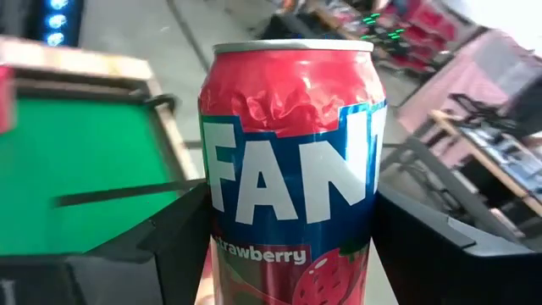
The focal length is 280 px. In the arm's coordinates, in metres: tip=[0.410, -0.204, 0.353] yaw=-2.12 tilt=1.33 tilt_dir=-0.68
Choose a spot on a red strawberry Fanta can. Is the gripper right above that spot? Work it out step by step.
Red strawberry Fanta can: pixel (292, 161)
Where the gripper would land: (296, 197)
Gap right in the picture: about -0.019 m
Gap up in the picture: about -0.016 m, after correcting for the viewing angle (in raw pixels, the point is above the landing spot)
Picture right, in the arm's axes = (cos(yaw), sin(yaw)) = (cos(-2.12), sin(-2.12)) = (-0.522, -0.853)
Picture up, in the arm's axes = (-sin(yaw), cos(yaw)) = (0.853, -0.522)
Move = gap right * picture right + gap up * picture up = -0.019 * (-0.522, -0.853) + (-0.016) * (0.853, -0.522) = (-0.004, 0.025) m
Target = tip + move = (0.410, -0.204) + (-0.004, 0.025) = (0.406, -0.179) m
Length of the move = sqrt((-0.004)^2 + 0.025^2) = 0.025 m
Lined up (within 0.02 m)? 0.025 >= 0.02, so no
